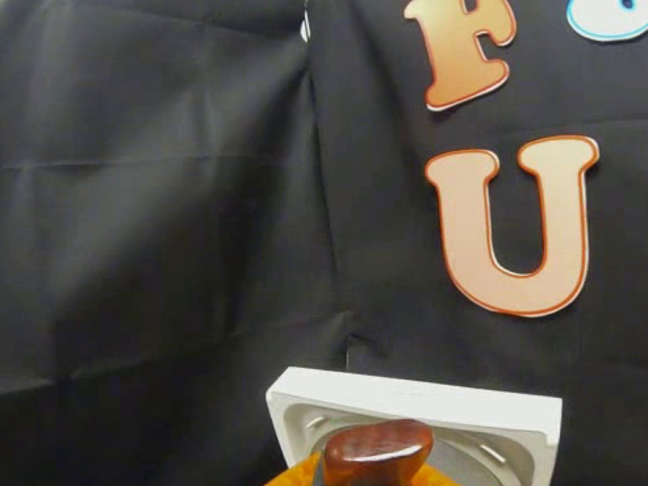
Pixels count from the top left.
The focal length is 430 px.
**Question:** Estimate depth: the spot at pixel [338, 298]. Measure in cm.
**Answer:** Roughly 94.6 cm.

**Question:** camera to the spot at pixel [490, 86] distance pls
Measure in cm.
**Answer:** Roughly 61.0 cm.

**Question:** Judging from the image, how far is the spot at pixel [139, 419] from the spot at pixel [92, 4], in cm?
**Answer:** Roughly 96.8 cm.

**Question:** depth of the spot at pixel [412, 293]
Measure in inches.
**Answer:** Roughly 30.9 in.

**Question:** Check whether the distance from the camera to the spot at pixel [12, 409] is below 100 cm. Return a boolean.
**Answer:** True

